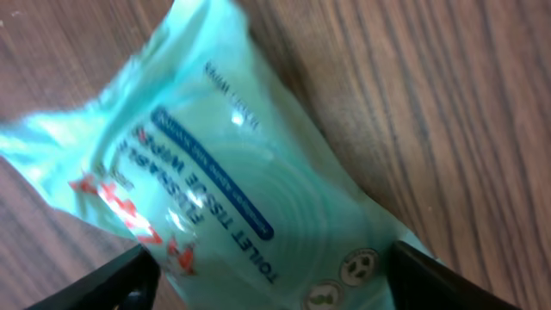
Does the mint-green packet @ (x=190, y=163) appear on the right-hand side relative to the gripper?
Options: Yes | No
No
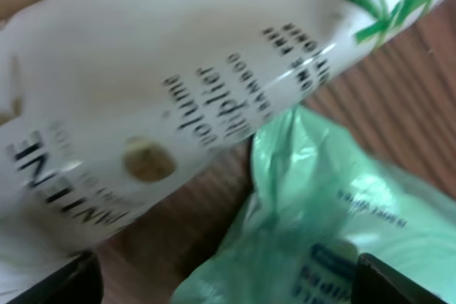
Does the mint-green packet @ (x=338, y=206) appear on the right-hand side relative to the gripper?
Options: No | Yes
Yes
